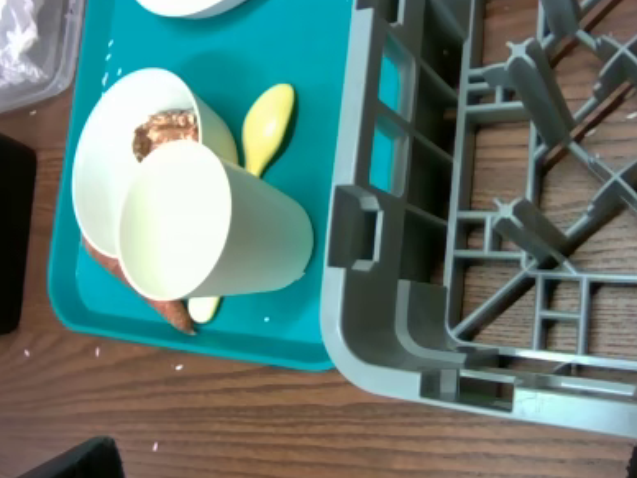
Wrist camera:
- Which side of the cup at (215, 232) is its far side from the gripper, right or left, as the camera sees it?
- left
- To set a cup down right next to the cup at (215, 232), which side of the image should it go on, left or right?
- left
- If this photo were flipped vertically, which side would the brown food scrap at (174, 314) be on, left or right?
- left
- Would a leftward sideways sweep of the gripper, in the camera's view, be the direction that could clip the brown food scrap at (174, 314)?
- yes
